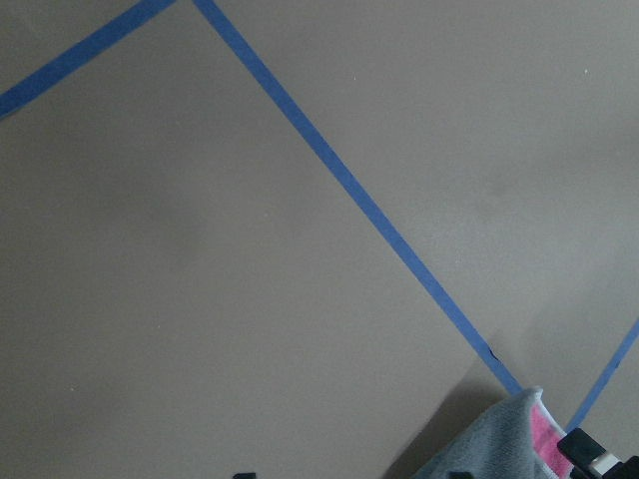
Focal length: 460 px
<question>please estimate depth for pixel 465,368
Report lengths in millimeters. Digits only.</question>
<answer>320</answer>
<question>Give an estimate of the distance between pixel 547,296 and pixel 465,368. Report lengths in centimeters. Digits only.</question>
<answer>8.7</answer>
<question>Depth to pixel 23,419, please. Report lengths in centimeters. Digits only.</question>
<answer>23.0</answer>
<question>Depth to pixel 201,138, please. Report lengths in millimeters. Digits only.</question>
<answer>259</answer>
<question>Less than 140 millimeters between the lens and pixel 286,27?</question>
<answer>nope</answer>
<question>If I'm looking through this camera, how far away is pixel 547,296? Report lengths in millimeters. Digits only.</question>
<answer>345</answer>
